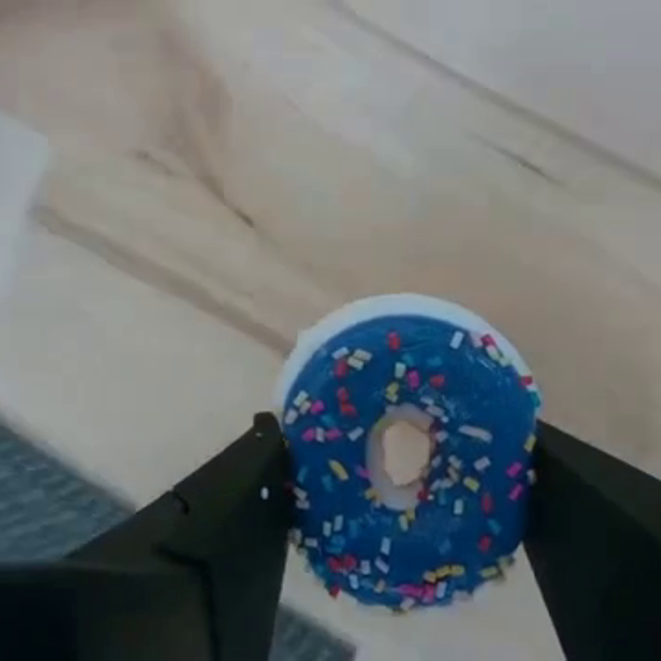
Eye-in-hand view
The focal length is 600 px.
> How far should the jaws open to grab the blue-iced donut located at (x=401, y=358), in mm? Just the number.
37
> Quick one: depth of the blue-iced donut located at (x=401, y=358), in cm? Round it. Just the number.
9
